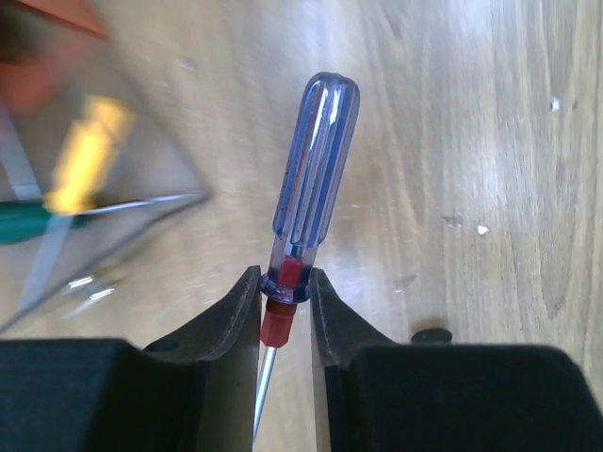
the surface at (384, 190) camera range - 20.6 centimeters
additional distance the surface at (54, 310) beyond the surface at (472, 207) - 6.7 centimeters
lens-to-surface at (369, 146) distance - 20.2 centimeters
